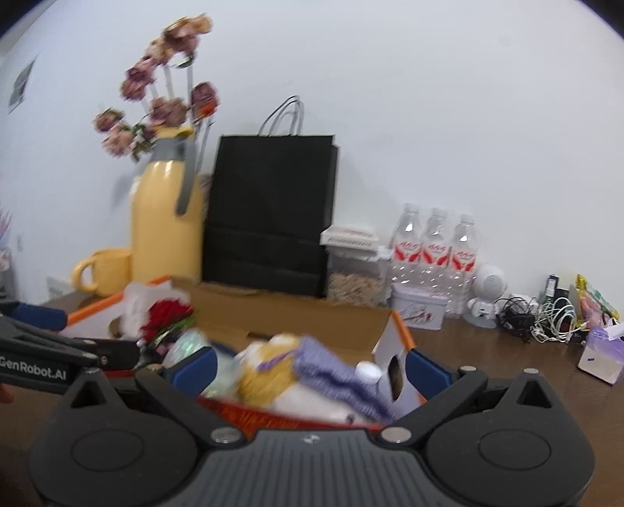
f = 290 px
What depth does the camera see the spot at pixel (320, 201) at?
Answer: approx. 20.3 inches
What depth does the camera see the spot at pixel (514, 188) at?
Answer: approx. 21.0 inches
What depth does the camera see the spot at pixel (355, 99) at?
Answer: approx. 22.0 inches
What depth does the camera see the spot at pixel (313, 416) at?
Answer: approx. 7.2 inches
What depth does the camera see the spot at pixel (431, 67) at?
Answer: approx. 19.8 inches
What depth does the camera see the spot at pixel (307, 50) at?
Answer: approx. 21.4 inches
